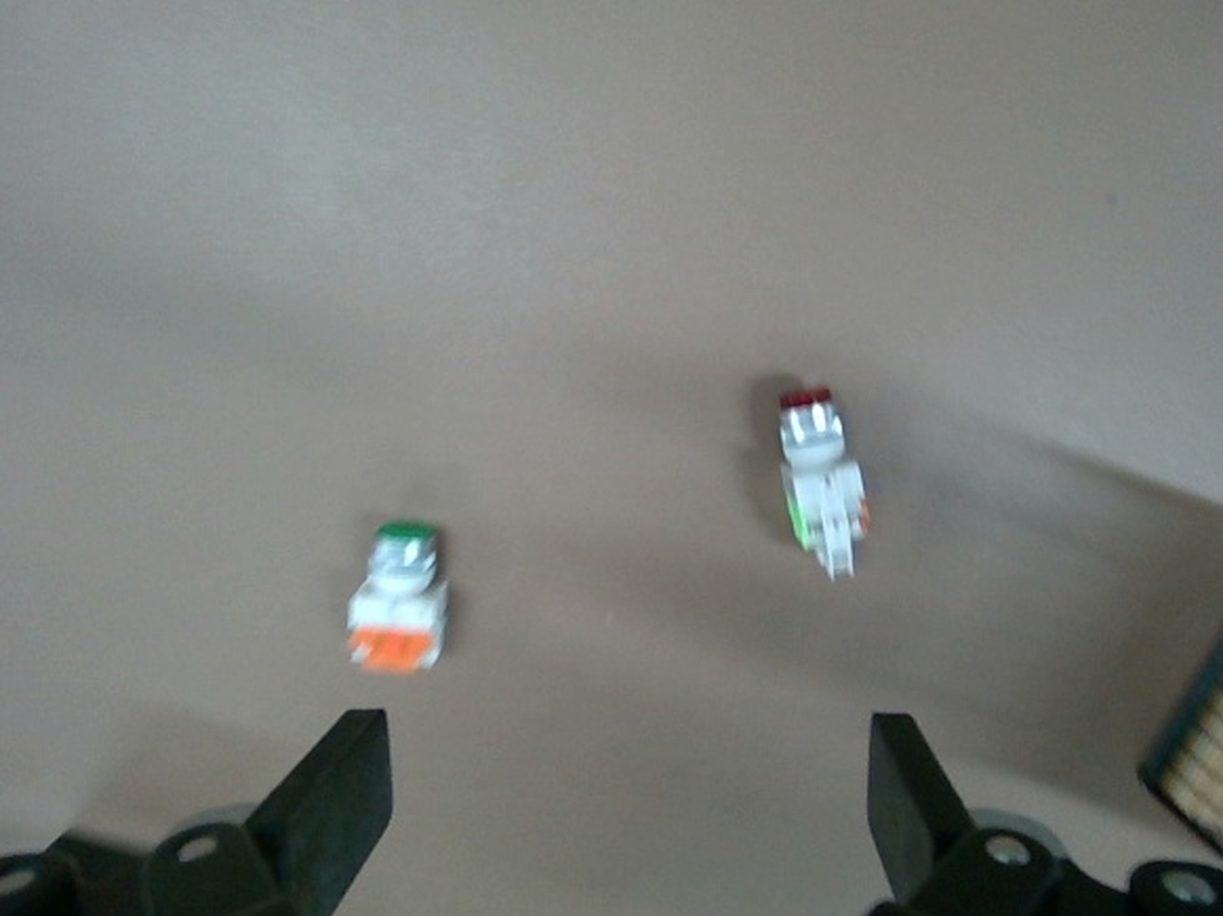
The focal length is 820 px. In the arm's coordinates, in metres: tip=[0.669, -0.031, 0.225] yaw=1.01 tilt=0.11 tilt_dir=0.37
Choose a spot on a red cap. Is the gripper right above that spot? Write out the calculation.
Red cap: pixel (792, 399)
Going straight down, the gripper lands at: (615, 505)
Gap right in the image ≈ 0.083 m
Gap up in the image ≈ 0.051 m
Image right, in the arm's axes = (cos(yaw), sin(yaw)) = (cos(1.01), sin(1.01)) = (0.532, 0.847)
Image up, in the arm's axes = (-sin(yaw), cos(yaw)) = (-0.847, 0.532)
Move = gap right × image right + gap up × image up = 0.083 × (0.532, 0.847) + 0.051 × (-0.847, 0.532) = (0.001, 0.097) m
Goal = tip + move = (0.669, -0.031) + (0.001, 0.097) = (0.670, 0.066) m
Length of the move = √(0.001² + 0.097²) = 0.097 m
Lined up (within 0.02 m)? 0.097 ≥ 0.02, so no
